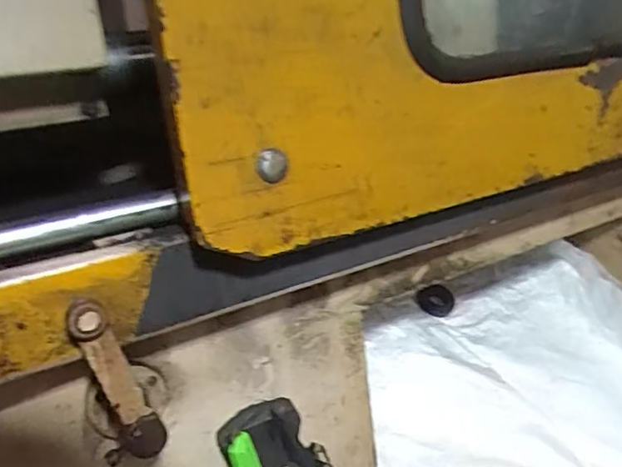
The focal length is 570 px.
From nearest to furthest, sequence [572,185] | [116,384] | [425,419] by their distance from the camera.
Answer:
[116,384], [572,185], [425,419]

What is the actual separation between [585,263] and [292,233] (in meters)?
0.832

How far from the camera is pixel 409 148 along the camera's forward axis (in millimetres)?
579

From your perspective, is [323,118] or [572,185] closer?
[323,118]

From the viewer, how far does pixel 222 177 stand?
0.483 metres

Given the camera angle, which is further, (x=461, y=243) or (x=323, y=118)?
(x=461, y=243)

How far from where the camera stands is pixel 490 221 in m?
0.703

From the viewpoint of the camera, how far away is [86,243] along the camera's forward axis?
1.628 feet

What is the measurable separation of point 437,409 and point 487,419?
0.080 metres

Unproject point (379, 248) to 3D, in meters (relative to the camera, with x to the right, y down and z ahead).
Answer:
(0.074, 0.016, 0.619)

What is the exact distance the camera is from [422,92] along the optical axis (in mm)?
581

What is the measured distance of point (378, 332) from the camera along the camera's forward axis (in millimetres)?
1001

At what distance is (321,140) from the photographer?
53.7cm

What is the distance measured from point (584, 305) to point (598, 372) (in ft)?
0.448

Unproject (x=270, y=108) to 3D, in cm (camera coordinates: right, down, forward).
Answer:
(-3.6, -10.9, 50.2)

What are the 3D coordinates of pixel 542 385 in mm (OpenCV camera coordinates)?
(420, 276, 1039)

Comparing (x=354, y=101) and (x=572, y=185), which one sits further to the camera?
(x=572, y=185)

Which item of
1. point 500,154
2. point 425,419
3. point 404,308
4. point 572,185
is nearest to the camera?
point 500,154

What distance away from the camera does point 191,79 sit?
0.463 m

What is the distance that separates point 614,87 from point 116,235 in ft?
2.020

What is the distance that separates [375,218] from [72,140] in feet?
1.367

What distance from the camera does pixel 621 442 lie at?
3.236 feet

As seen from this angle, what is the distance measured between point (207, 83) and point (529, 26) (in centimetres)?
67.4
